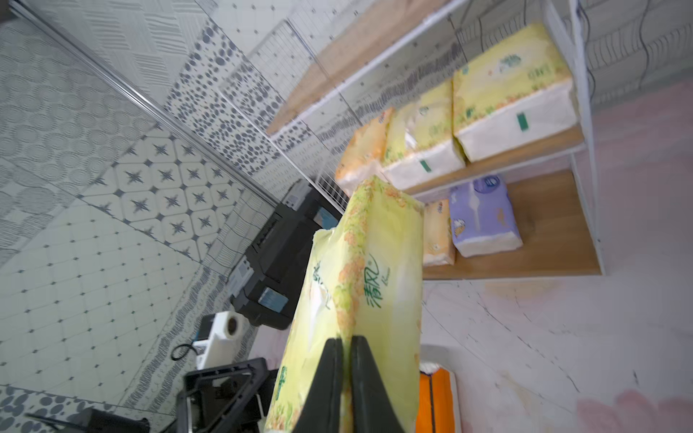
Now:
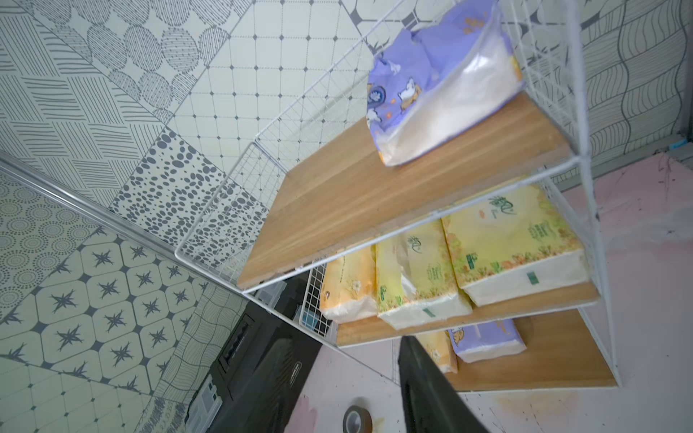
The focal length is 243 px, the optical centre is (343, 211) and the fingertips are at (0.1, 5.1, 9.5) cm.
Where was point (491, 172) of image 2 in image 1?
out of view
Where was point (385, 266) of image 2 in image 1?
[394, 134]
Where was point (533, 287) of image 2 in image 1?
[523, 134]
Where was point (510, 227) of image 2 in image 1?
[512, 76]
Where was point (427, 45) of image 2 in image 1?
out of view
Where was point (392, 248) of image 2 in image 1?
[403, 119]
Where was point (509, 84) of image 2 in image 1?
out of view
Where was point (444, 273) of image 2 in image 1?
[443, 128]
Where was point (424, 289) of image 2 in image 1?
[423, 143]
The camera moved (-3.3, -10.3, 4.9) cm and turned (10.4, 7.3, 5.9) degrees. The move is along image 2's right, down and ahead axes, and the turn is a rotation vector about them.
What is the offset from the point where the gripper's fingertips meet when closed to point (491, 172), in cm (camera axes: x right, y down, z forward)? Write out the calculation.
Match in image 1: out of view, so can't triangulate
Estimated depth: about 13.4 cm
Right of the camera: about 8.2 cm
Down from the camera: about -2.0 cm
Offset = (right, down, depth) - fingertips = (8.2, -2.0, 13.4) - (0.1, 5.1, 9.5) = (8.1, -7.1, 3.9) cm
Would the fingertips close on that exact spot? no
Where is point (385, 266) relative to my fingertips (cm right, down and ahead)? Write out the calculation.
Match in image 1: (394, 134)
Lens distortion: small, but non-square pixels can throw off triangulation
Estimated depth: about 29.3 cm
Right of the camera: about 5.1 cm
Down from the camera: about 6.1 cm
Offset = (right, down, depth) - fingertips = (5.1, 6.1, 29.3) - (0.1, 5.1, 9.5) = (5.0, 1.0, 19.8) cm
Would the fingertips close on that exact spot? no
